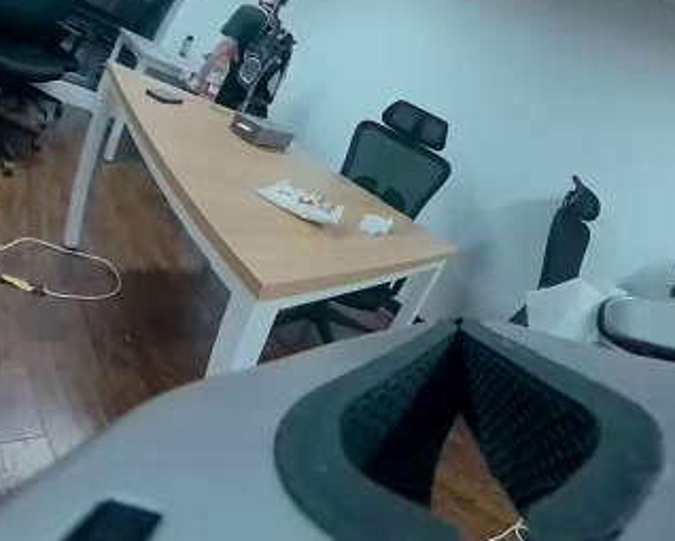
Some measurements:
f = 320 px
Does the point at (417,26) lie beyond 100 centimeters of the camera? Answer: yes
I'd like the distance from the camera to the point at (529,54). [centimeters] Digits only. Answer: 133.8
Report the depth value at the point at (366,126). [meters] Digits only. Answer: 1.505
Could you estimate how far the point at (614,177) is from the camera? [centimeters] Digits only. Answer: 119.3
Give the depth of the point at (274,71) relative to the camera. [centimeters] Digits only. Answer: 166.1
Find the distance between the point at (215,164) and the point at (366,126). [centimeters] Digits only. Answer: 102.6
